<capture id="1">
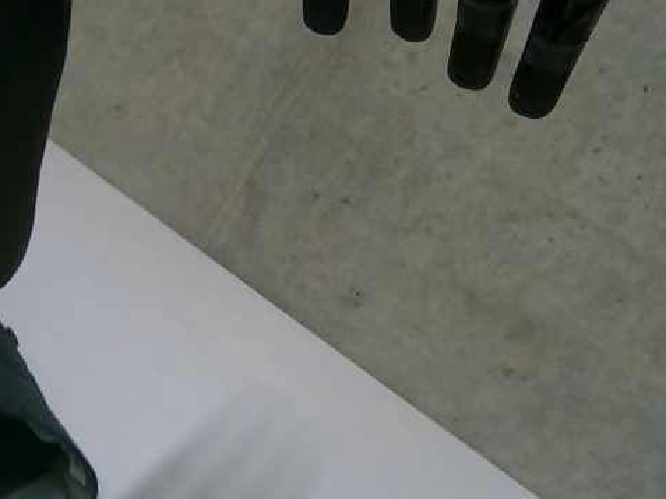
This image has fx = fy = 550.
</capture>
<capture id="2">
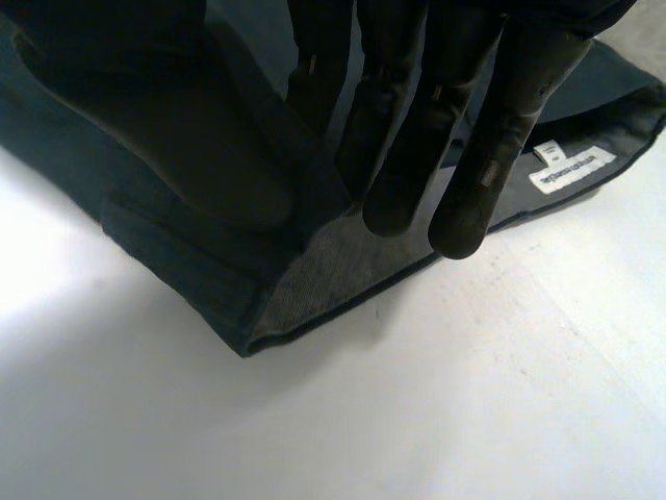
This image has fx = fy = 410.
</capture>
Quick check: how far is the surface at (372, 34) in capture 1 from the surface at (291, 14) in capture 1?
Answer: approx. 10.6cm
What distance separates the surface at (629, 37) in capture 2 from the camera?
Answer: approx. 56.9cm
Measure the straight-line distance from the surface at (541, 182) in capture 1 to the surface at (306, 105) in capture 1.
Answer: approx. 29.1cm
